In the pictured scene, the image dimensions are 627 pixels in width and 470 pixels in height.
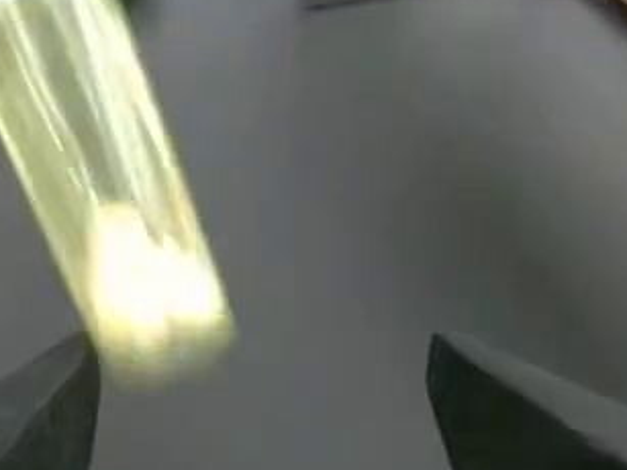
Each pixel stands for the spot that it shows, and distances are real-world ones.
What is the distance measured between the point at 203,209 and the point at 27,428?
0.276m

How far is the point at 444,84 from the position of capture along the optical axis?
0.436 m

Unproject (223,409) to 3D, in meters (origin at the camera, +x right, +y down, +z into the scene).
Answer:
(-0.037, 0.072, 0.268)

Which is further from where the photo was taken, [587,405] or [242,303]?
[242,303]

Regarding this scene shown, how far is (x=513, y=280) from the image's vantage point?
336 millimetres

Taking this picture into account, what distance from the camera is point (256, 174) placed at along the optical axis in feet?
1.184

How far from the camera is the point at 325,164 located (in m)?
0.374

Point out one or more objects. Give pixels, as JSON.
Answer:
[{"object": "yellow medicine bottle", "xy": [86, 139]}]

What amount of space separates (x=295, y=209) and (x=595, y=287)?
0.485 ft

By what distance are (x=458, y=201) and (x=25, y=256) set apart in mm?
226

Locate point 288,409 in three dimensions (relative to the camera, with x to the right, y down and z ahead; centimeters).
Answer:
(-1.1, 7.2, 27.3)

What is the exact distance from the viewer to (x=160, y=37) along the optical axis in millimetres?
435

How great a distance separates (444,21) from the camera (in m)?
0.484

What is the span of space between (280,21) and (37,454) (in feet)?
1.403

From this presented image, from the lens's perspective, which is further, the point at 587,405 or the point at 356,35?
the point at 356,35

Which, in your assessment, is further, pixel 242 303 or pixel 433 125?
pixel 433 125

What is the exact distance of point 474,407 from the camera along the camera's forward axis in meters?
0.095

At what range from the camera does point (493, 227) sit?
358 millimetres
